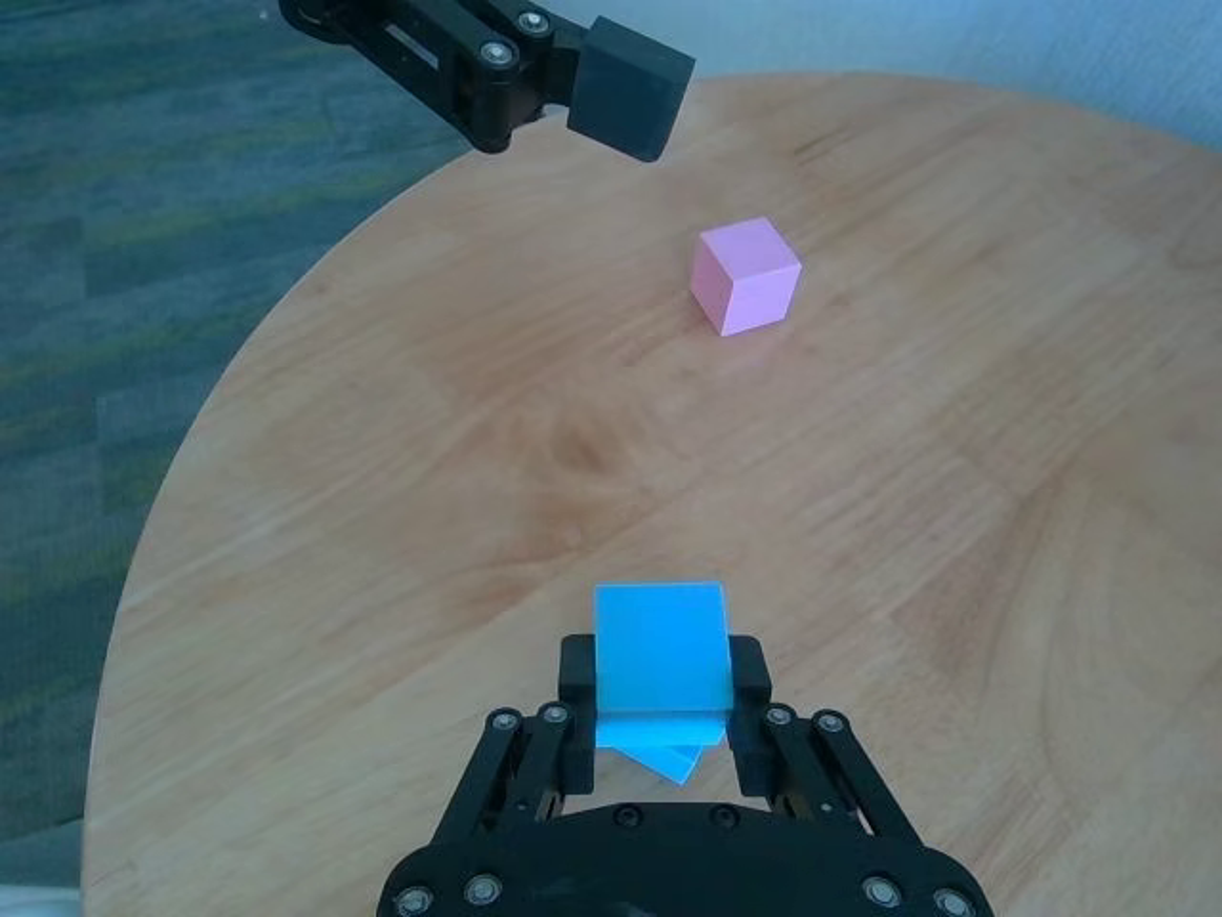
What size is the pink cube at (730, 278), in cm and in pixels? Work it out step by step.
Real size: about 4.5 cm
Edges: (691, 289), (798, 261)
Apparent size = sqrt((798 - 691)^2 + (289 - 261)^2) = 111 px
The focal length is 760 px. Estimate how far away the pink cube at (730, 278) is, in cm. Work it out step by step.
Depth = focal length * real size / apparent size = 760 * 4.5 / 111 = 30.8 cm
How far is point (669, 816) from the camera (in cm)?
11.2
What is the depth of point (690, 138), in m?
0.380
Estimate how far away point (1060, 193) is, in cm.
37.0
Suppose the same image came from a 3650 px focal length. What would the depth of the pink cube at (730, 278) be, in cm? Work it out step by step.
Depth = focal length * real size / apparent size = 3650 * 4.5 / 111 = 148.0 cm
